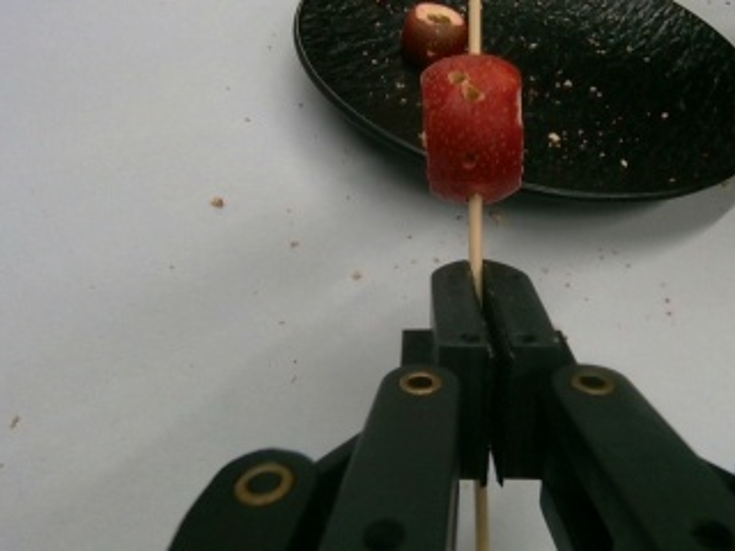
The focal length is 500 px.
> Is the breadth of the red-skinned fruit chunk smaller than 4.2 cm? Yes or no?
Yes.
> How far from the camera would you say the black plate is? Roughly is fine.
Roughly 22 cm.
